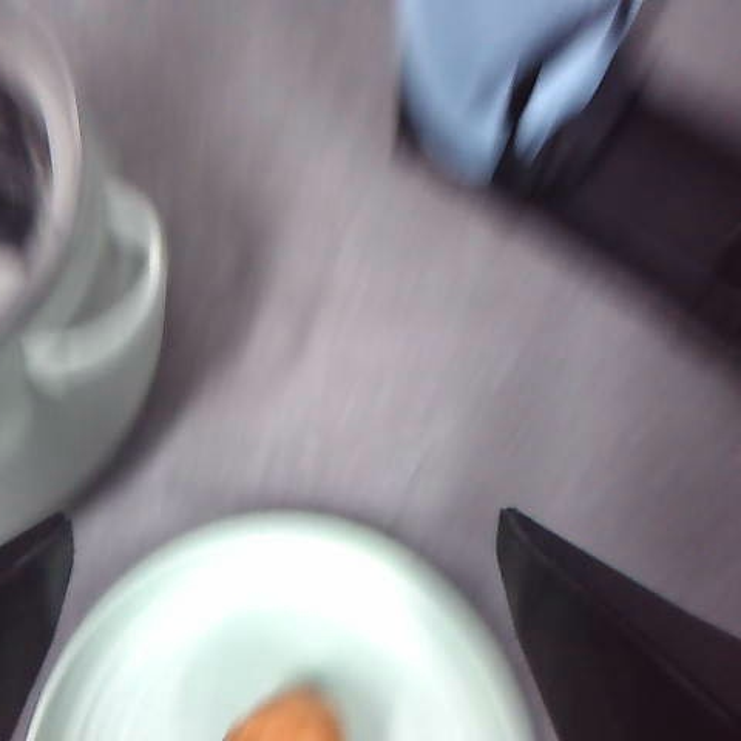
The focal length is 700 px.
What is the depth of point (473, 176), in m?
0.401
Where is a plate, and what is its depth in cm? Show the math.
Location: (257, 605)
Endpoints: (81, 626), (483, 626)
Size in the image = 483 − 81 = 402 px
Actual size ≈ 17.7 cm
Distance from the camera = focal length × actual size ÷ size in the image = 700 × 17.7 ÷ 402 = 30.8 cm
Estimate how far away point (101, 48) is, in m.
0.522
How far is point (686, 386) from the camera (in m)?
0.350
